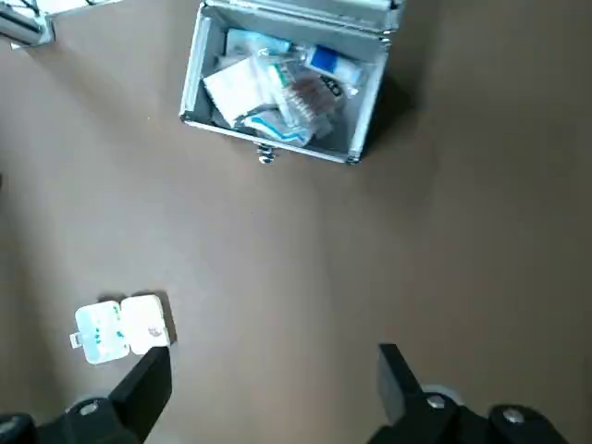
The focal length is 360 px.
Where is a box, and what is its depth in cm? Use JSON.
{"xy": [358, 28], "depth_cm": 43.5}
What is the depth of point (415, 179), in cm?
56.6
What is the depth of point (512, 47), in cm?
51.9
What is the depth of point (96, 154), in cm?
63.6
